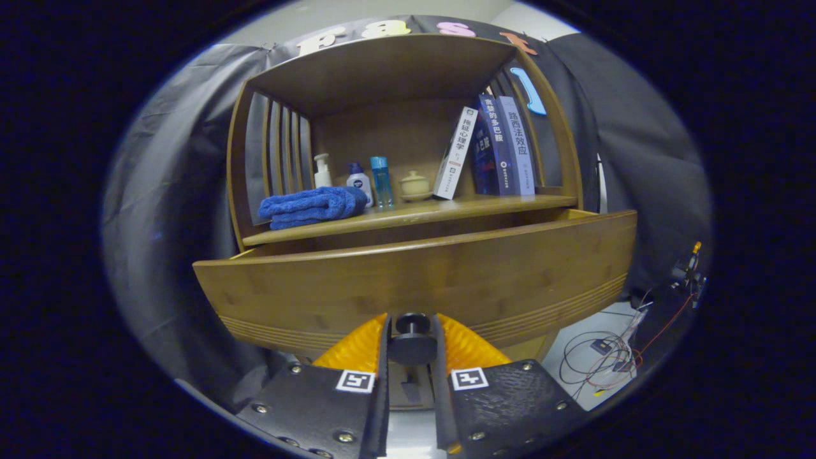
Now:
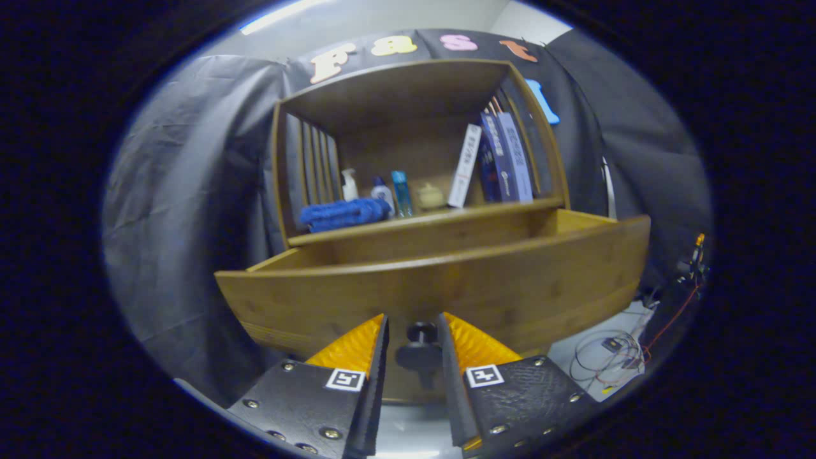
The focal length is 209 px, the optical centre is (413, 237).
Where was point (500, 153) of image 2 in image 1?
[499, 139]
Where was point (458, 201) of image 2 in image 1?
[447, 192]
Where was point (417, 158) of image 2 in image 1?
[402, 144]
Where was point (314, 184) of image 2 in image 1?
[280, 171]
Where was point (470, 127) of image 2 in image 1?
[466, 110]
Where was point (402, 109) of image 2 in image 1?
[387, 89]
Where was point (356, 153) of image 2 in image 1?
[333, 137]
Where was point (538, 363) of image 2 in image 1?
on the gripper
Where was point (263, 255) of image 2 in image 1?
[229, 253]
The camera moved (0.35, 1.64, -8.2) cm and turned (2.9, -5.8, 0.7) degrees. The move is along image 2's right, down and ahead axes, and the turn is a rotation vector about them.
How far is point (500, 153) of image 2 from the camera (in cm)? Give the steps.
Match in image 1: (499, 139)
Lens distortion: too large to triangulate
Estimated depth ~ 43.6 cm
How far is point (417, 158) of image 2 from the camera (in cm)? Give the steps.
Match in image 1: (402, 144)
Lens distortion: too large to triangulate
Estimated depth ~ 65.7 cm
